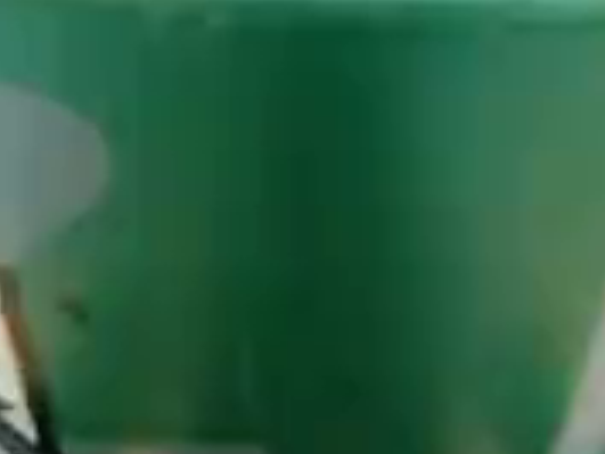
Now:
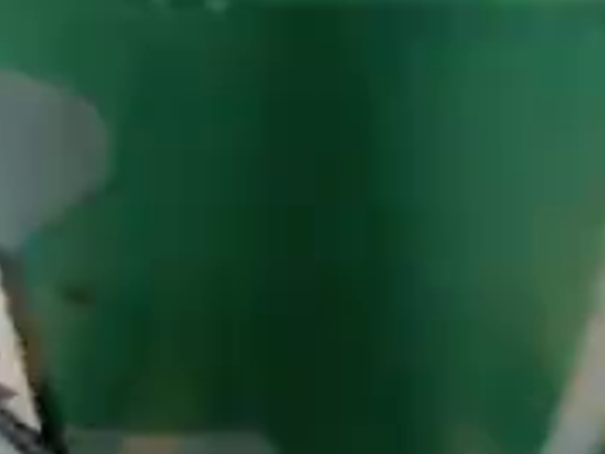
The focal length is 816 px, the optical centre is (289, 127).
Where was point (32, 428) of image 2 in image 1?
on the gripper
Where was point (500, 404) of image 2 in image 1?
on the gripper
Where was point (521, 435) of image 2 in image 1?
on the gripper
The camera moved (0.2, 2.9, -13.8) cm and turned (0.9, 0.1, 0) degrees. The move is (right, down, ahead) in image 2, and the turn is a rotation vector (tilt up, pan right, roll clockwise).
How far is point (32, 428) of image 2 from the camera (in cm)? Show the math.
In image 1: it moves with the camera, so can't triangulate
Estimated depth ~ 7.8 cm
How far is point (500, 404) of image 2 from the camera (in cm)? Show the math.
In image 1: it moves with the camera, so can't triangulate
Estimated depth ~ 7.3 cm
